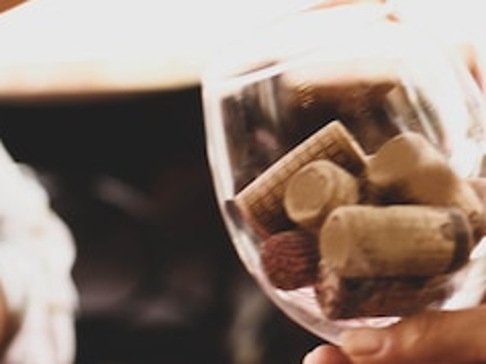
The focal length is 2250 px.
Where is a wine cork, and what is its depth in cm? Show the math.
Position in the image: (395, 242)
Endpoints: (319, 242), (470, 238)
Span in pixels = √((470 − 319)² + (242 − 238)²) = 151 px
Actual span ≈ 4.9 cm
Distance from the camera = focal length × actual span ÷ span in pixels = 2250 × 4.9 ÷ 151 = 73.0 cm
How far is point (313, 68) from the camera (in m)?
0.75
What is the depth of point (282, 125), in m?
0.76
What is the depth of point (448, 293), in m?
0.75
